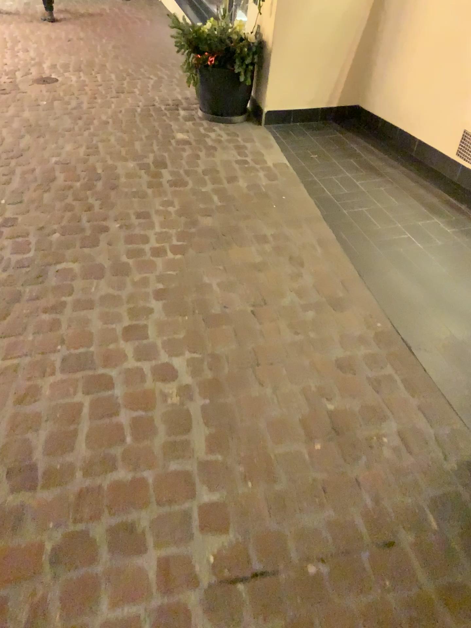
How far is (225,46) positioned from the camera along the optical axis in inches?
136

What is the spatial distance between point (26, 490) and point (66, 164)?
208cm

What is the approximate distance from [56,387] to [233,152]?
6.89 ft

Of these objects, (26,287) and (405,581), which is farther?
(26,287)

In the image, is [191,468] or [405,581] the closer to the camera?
[405,581]

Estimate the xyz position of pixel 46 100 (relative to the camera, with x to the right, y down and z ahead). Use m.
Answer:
(-1.37, -1.51, 3.82)

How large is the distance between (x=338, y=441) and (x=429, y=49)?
250 centimetres

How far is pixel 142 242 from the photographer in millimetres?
2334

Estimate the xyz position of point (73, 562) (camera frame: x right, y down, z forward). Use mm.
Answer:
(-371, 587, 1205)

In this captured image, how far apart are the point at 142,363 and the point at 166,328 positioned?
0.19 m

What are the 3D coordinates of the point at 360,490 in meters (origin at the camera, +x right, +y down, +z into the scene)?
(0.34, 0.49, 1.40)

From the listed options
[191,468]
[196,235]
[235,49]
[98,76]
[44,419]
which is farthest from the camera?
[98,76]

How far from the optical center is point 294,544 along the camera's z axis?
127cm

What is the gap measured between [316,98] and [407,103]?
67 centimetres

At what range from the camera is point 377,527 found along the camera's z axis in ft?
4.33

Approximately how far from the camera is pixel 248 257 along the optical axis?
2.30m

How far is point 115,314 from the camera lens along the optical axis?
76.0 inches

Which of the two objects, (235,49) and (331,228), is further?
(235,49)

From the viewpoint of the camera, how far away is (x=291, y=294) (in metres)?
2.10

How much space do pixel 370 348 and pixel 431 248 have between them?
81 centimetres

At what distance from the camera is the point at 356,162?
10.5 ft

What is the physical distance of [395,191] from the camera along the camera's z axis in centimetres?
288

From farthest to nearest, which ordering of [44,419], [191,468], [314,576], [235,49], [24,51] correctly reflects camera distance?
[24,51] → [235,49] → [44,419] → [191,468] → [314,576]
